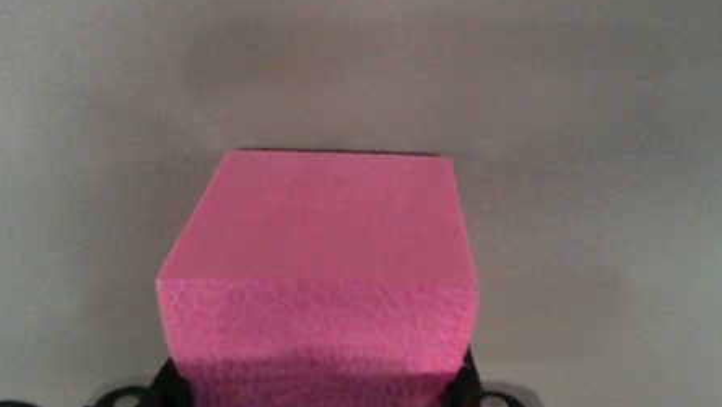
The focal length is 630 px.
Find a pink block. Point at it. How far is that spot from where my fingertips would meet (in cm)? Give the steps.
Where the fingertips would meet: pixel (328, 367), depth: about 16.4 cm
Pink block: pixel (317, 288), depth: about 10.8 cm
Forward = object depth - fingertip depth = 10.8 - 16.4 = -5.6 cm
Right of the fingertips: about 0.2 cm
Down from the fingertips: about -3.5 cm
Total distance = sqrt(forward^2 + right^2 + down^2) = sqrt((-5.6)^2 + 0.2^2 + (-3.5)^2) = 6.6 cm
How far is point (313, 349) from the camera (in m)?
0.113
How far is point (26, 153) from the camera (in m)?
0.167
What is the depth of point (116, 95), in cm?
16.1
